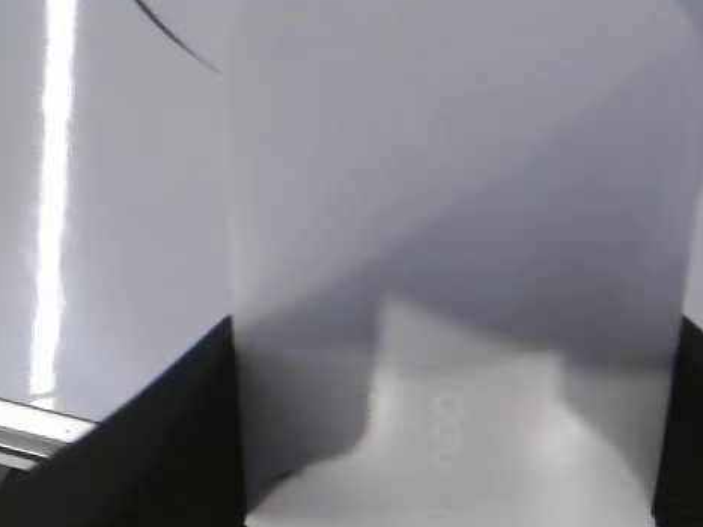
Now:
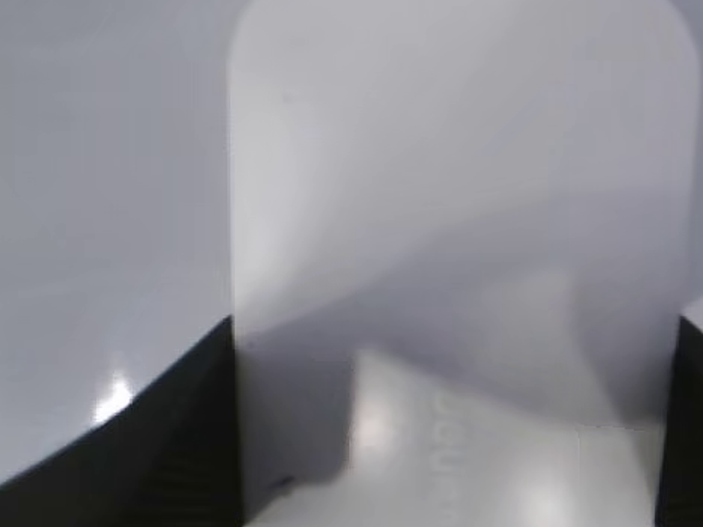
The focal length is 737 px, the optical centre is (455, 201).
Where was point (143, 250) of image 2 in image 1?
out of view
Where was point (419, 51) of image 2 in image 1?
out of view
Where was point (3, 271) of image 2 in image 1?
out of view
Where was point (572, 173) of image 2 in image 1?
out of view
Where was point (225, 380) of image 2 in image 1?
on the gripper
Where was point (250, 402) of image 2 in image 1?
on the gripper
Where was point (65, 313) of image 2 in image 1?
out of view
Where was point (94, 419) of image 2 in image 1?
out of view
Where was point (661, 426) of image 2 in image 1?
on the gripper
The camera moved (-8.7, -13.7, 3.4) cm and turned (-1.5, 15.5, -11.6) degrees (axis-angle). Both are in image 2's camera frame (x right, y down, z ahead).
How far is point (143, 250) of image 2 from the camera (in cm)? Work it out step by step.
Same point in image 1: out of view, so can't triangulate
Estimated depth ≈ 13.3 cm
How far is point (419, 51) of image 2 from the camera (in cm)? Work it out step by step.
Same point in image 1: out of view, so can't triangulate
Estimated depth ≈ 9.5 cm
